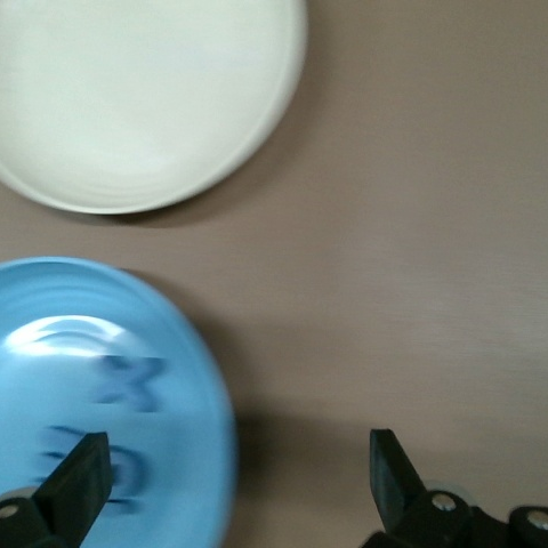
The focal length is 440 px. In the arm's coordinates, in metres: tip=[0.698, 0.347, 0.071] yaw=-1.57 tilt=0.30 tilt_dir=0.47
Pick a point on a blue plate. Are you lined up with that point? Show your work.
Blue plate: at (42, 351)
Going straight down, the gripper lands at: (265, 410)
Gap right in the picture ≈ -0.125 m
Gap up in the picture ≈ 0.032 m
Picture right, in the arm's axes = (cos(yaw), sin(yaw)) = (cos(-1.57), sin(-1.57)) = (0.001, -1.000)
Picture up, in the arm's axes = (-sin(yaw), cos(yaw)) = (1.000, 0.001)
Move = gap right * picture right + gap up * picture up = -0.125 * (0.001, -1.000) + 0.032 * (1.000, 0.001) = (0.032, 0.125) m
New position = tip + move = (0.698, 0.347) + (0.032, 0.125) = (0.730, 0.472) m
Distance to move = sqrt(0.032^2 + 0.125^2) = 0.129 m
Lined up (within 0.02 m)? 0.129 >= 0.02, so no
